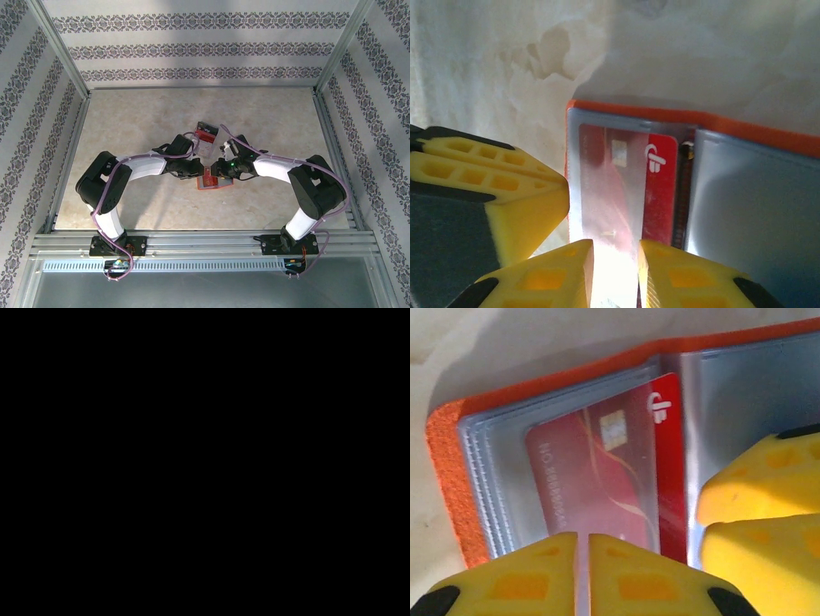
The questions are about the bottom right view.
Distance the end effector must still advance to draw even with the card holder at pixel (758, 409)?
around 0.051m
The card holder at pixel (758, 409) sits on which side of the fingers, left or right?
right
